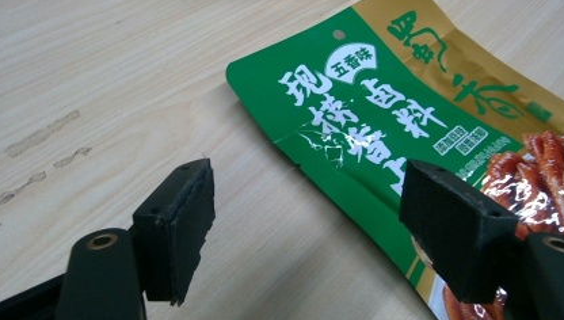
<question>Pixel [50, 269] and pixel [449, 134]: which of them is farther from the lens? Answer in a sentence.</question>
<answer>Comparing how far pixel [50, 269] and pixel [449, 134] are from the camera, the farther is pixel [449, 134].</answer>
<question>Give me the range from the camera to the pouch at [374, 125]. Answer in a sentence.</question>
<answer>The estimated depth of the pouch at [374, 125] from the camera is 16.0 centimeters.</answer>
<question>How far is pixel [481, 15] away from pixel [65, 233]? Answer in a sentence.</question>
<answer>Going straight from pixel [481, 15] to pixel [65, 233] covers 30.8 centimeters.</answer>
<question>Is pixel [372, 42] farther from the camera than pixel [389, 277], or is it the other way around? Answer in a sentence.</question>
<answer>Of pixel [372, 42] and pixel [389, 277], the one sitting further away is pixel [372, 42].</answer>
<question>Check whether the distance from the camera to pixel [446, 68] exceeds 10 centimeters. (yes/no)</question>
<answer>yes</answer>
